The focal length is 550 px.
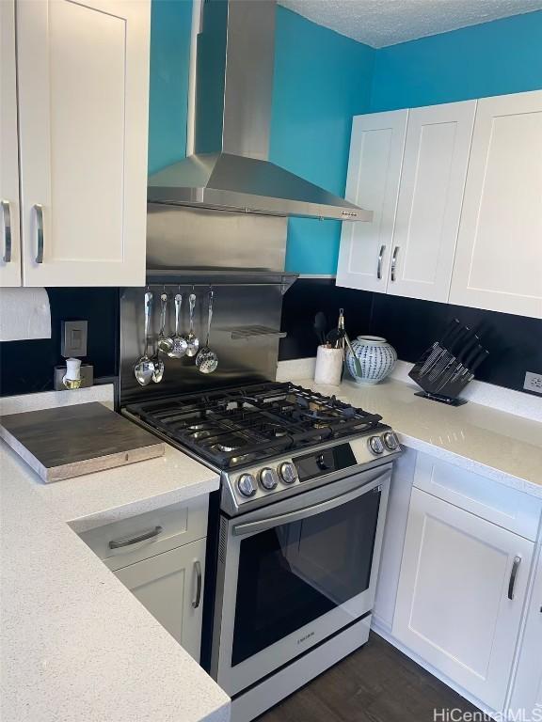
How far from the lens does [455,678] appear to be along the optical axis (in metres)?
1.97

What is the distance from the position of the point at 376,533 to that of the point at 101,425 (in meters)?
1.12

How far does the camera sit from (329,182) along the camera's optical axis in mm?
2570

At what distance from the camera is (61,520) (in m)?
1.23

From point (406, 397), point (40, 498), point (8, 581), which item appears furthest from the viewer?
point (406, 397)

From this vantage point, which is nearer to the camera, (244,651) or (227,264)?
(244,651)

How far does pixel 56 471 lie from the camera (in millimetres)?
1407

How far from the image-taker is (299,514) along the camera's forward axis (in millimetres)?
1727

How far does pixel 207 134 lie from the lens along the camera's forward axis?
1.94m

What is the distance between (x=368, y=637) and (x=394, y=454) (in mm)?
818

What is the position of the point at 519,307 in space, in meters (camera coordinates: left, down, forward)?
(-0.90, -0.19, 1.98)

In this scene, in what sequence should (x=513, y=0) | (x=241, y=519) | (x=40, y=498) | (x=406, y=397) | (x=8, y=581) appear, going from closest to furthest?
(x=8, y=581)
(x=40, y=498)
(x=241, y=519)
(x=513, y=0)
(x=406, y=397)

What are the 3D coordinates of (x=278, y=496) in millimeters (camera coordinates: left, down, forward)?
(-24, 412, 1654)

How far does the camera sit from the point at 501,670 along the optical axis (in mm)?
1829

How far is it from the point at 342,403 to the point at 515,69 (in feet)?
4.88

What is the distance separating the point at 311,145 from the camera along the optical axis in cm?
246

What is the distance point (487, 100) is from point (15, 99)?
5.21 feet

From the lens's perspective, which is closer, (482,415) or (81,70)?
(81,70)

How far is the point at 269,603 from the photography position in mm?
1756

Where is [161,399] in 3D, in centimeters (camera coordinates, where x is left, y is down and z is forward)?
(41, 14, 207)

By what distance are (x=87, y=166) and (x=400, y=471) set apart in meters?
1.51

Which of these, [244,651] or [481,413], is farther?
[481,413]

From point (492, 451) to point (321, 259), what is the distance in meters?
1.21
